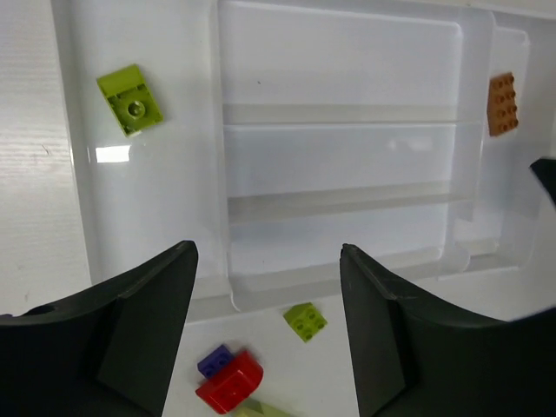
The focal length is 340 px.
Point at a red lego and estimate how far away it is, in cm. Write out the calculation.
Location: (224, 391)
Endpoints: (220, 370), (245, 399)
Size in pixels = √((245 − 220)² + (399 − 370)²) = 38 px
True size ≈ 3.6 cm
Depth = focal length × true size / size in pixels = 340 × 3.6 / 38 = 32.2 cm
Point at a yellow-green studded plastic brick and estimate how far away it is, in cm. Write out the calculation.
Location: (124, 89)
Endpoints: (116, 71), (144, 128)
Size in pixels = √((144 − 116)² + (128 − 71)²) = 64 px
True size ≈ 4.5 cm
Depth = focal length × true size / size in pixels = 340 × 4.5 / 64 = 23.9 cm
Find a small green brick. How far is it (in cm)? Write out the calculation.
Location: (304, 317)
Endpoints: (293, 330), (317, 309)
Size in pixels = √((317 − 293)² + (330 − 309)²) = 32 px
True size ≈ 3.1 cm
Depth = focal length × true size / size in pixels = 340 × 3.1 / 32 = 32.9 cm
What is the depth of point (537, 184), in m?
0.38
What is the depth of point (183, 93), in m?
0.28
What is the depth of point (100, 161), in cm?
27.1
